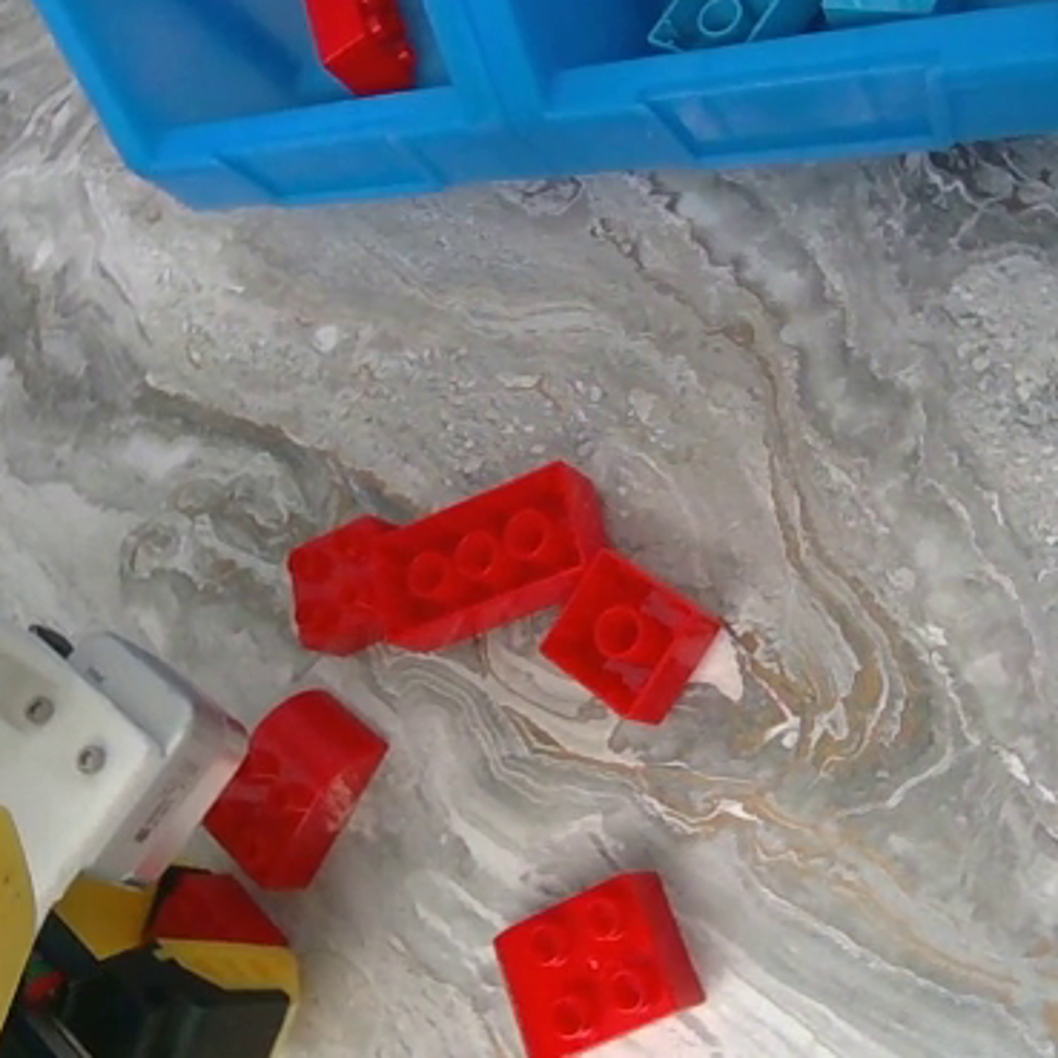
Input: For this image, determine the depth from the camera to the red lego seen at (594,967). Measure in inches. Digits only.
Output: 10.2
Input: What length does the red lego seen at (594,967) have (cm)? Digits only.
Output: 4.4
